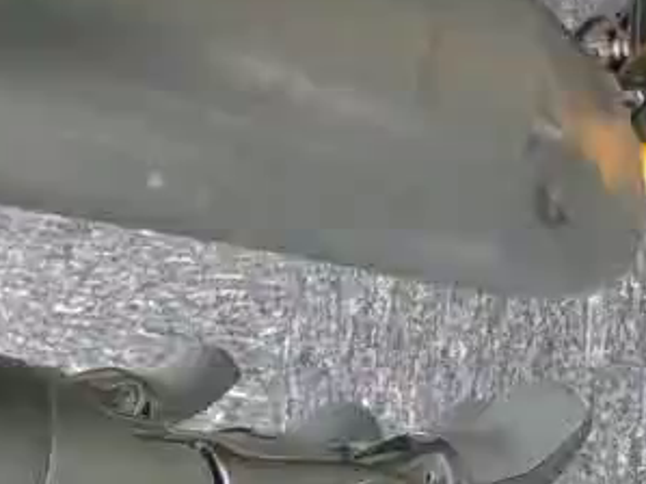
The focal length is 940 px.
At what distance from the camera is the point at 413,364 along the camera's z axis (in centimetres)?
88.9

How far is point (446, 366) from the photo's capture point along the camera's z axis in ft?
2.865

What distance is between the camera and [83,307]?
110.2cm

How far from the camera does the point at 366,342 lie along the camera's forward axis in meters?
0.917

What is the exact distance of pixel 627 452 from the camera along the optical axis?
0.779 meters

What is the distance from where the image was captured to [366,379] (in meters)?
0.913

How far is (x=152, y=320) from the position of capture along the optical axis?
3.442ft
